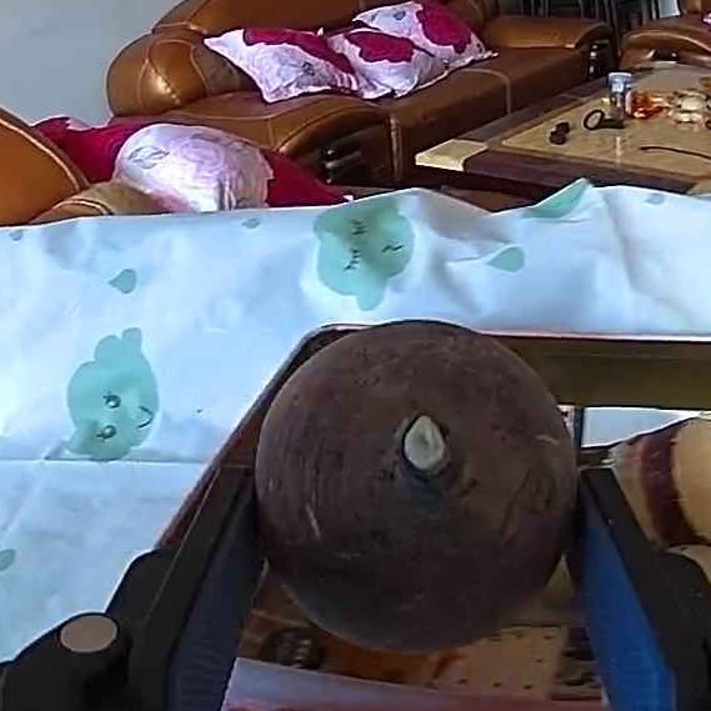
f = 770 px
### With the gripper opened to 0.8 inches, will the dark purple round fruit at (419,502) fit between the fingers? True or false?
False

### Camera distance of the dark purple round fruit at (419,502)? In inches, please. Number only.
3.8

